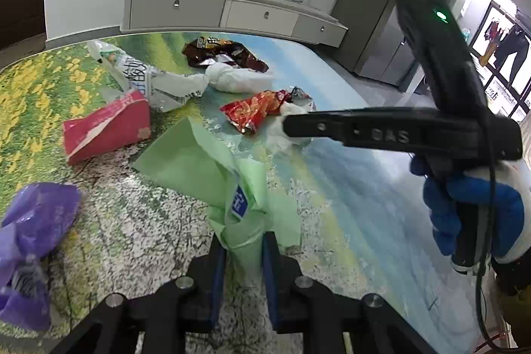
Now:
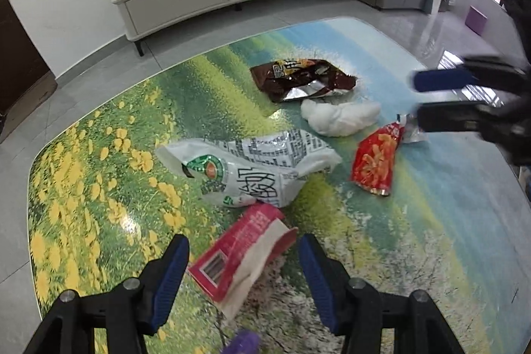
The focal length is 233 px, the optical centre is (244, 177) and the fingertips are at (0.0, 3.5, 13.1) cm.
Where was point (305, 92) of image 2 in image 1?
[215, 61]
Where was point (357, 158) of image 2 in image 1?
[233, 102]
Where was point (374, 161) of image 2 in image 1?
[249, 108]
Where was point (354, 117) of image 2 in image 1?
[244, 76]
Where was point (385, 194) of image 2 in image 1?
[250, 129]
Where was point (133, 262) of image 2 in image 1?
[33, 131]
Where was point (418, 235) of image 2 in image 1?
[282, 178]
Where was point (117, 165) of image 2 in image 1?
[61, 76]
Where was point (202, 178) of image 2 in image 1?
[107, 64]
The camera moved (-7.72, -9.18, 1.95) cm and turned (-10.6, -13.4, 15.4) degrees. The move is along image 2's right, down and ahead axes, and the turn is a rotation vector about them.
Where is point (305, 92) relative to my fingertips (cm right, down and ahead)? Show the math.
Same point in image 1: (215, 61)
Lens distortion: too large to triangulate
Depth by eye: about 20.3 cm
Right of the camera: about 5.7 cm
Down from the camera: about -8.0 cm
From the fingertips = (right, down, depth) - fingertips = (5.7, -8.0, 20.3) - (0.0, 3.5, 13.1) = (5.7, -11.5, 7.2) cm
Is that point where the fingertips would close? no
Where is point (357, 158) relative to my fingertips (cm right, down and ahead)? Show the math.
Same point in image 1: (233, 102)
Lens distortion: small
With the camera's turn undone = (233, 102) rotated by (10.6, 13.4, -15.4) degrees = (261, 49)
Shift in y = 49 - 158 = -109 px
Pixels from centre = 49 - 177 = -128 px
Depth = (focal length * move down - pixels from centre * move ahead) / shift = (233 * (-9.18) - (-128) * 1.95) / (-109) = (-2138.94 - (-249.6)) / (-109) = -1889.34 / (-109) = 17.3 cm
Right of the camera: about 9.2 cm
Down from the camera: about -1.5 cm
From the fingertips = (right, down, depth) - fingertips = (9.2, -1.5, 17.3) - (0.0, 3.5, 13.1) = (9.2, -5.0, 4.2) cm
Is that point where the fingertips would close? no
